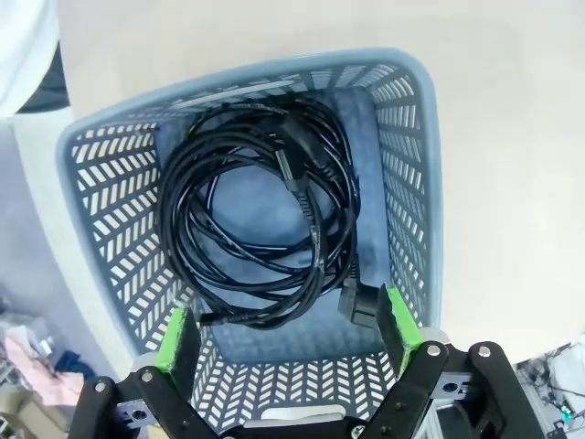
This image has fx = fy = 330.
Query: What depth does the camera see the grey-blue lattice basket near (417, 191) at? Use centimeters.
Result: The grey-blue lattice basket near (417, 191) sits about 18.7cm away.
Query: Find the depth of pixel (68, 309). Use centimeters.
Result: Somewhere near 157.0cm.
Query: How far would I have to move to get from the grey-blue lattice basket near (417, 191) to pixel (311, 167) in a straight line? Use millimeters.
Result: They're about 91mm apart.
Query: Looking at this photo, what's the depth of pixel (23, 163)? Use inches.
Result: 47.6in, roughly.
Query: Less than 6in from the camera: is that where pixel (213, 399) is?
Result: no
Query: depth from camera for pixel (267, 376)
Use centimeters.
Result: Its depth is about 34.9cm.
